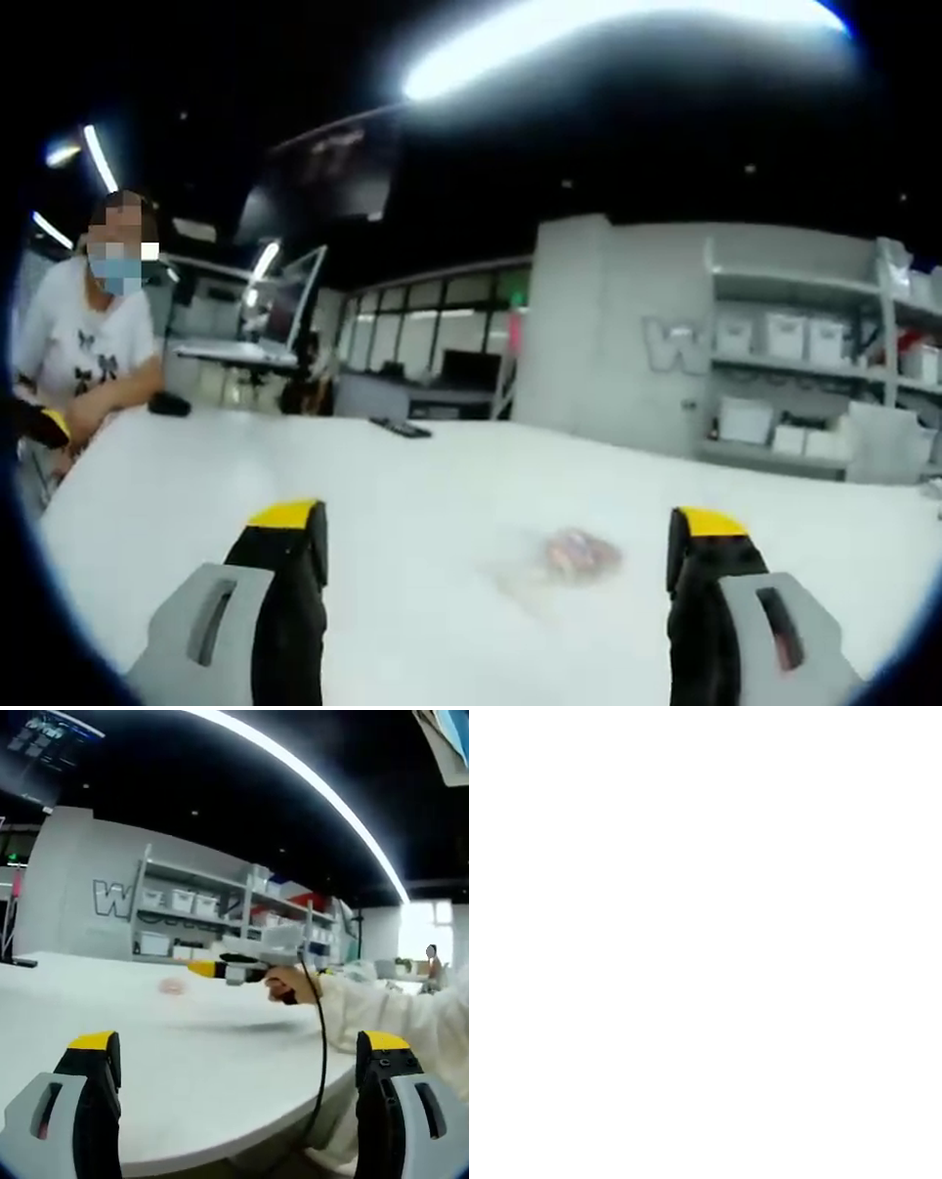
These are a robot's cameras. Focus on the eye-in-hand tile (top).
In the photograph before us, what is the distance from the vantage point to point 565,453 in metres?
0.76

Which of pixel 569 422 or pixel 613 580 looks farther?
pixel 569 422

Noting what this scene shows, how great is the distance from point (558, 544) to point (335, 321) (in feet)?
18.40

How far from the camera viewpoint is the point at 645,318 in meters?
2.44

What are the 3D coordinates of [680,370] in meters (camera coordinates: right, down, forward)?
(1.550, 0.048, 2.205)

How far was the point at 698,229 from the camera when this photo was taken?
2.20 meters

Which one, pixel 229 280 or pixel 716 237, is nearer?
pixel 716 237

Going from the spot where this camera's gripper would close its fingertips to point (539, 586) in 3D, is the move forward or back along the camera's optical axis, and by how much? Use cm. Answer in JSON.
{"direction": "forward", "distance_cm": 7.9}

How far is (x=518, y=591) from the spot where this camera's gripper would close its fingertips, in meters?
0.14

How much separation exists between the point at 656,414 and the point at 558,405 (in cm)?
85.4

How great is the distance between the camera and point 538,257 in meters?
3.02

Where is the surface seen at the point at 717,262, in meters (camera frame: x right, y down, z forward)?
(1.979, -0.897, 2.079)

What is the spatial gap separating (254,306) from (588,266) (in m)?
5.43

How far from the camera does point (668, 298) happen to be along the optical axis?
2.33 meters

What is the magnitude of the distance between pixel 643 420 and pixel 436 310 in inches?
130.45

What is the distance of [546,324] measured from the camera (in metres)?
2.86

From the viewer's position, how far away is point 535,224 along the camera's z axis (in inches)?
130.14

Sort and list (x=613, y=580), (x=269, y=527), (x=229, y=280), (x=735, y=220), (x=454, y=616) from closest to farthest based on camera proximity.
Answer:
(x=269, y=527) < (x=454, y=616) < (x=613, y=580) < (x=735, y=220) < (x=229, y=280)

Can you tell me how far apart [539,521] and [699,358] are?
2430mm

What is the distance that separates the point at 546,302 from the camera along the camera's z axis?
2891 mm

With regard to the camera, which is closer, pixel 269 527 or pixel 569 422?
pixel 269 527

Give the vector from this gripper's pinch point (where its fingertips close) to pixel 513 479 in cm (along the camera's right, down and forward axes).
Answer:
(2.7, 13.6, 37.5)

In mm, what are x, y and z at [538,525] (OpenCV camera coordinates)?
(56, 187, 328)

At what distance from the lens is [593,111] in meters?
1.64

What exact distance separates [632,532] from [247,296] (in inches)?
243.03

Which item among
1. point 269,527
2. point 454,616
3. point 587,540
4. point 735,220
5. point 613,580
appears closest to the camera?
point 269,527

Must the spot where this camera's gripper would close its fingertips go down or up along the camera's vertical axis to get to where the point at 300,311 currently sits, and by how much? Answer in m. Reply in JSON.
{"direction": "up", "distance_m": 0.165}
